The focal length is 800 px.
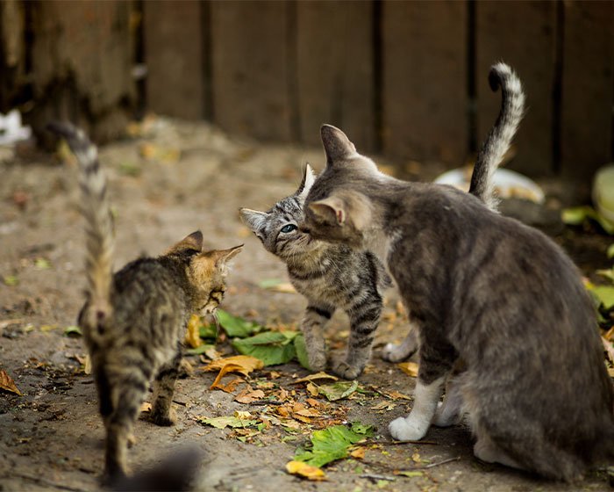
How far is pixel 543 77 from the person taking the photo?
7488 millimetres

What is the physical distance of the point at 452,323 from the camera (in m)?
3.97

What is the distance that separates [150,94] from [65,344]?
164 inches

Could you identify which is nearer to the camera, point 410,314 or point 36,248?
point 410,314

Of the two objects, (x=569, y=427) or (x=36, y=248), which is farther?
(x=36, y=248)

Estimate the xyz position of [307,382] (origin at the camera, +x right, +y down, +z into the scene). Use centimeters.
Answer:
(0, 85, 496)

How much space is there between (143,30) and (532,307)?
608 centimetres

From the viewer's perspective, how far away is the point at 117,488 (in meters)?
3.53

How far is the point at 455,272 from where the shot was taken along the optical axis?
13.0 feet

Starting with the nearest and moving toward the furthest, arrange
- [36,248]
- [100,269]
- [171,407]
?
[100,269] → [171,407] → [36,248]

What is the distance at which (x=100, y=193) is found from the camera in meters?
3.43

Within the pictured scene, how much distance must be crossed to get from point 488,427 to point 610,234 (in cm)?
369

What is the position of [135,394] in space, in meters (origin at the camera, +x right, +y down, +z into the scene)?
(-0.78, 0.67, 3.65)

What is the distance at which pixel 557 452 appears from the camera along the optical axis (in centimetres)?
378

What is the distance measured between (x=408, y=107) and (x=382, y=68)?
0.47 m

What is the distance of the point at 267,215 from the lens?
5.18 m

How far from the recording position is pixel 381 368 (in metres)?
5.29

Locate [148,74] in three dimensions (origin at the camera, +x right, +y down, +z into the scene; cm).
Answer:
(-172, -186, 868)

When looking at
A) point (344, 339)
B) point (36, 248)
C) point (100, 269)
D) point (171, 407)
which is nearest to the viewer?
point (100, 269)

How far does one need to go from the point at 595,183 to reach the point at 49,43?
5.26 m

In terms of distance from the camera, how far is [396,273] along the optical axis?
4.08m

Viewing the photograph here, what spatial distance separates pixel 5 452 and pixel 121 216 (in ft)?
12.0

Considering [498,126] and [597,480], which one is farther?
[498,126]
